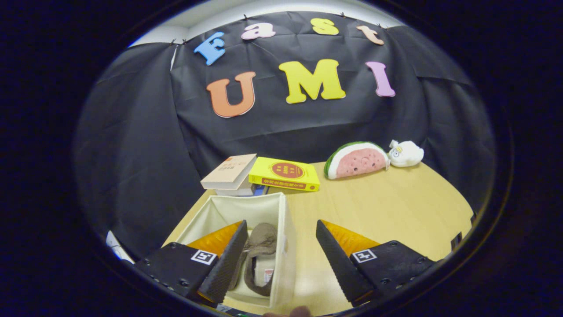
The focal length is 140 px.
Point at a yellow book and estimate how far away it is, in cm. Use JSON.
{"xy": [285, 174], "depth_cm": 53.6}
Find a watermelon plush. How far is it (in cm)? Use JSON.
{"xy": [356, 159], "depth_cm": 53.3}
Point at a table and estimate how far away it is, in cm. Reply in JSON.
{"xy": [396, 207], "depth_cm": 33.0}
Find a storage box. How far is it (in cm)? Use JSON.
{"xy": [281, 220], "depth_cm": 21.5}
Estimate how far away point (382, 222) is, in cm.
29.6
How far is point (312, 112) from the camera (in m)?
0.768
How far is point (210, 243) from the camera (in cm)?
8.7
